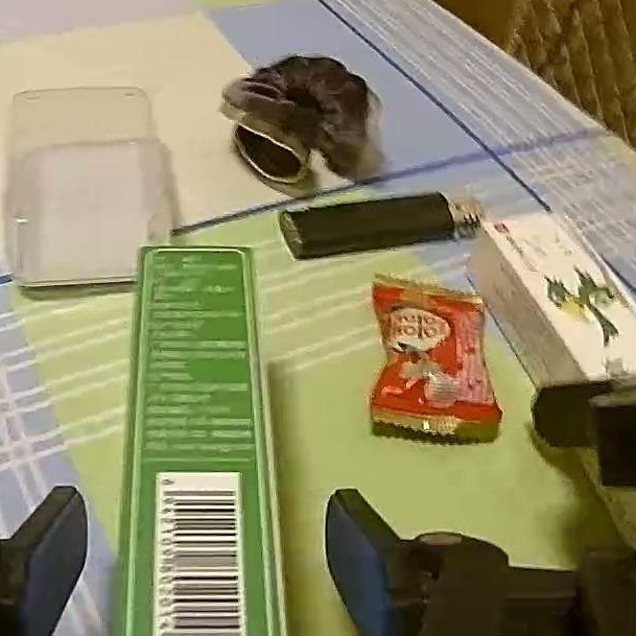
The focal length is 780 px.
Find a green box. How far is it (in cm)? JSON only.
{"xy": [197, 588], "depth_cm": 13.3}
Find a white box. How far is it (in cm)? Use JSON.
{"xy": [563, 309], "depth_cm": 23.0}
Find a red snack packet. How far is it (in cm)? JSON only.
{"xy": [436, 380], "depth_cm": 22.8}
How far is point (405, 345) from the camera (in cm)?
23.8
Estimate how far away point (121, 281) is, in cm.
26.8
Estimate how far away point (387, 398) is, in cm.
22.5
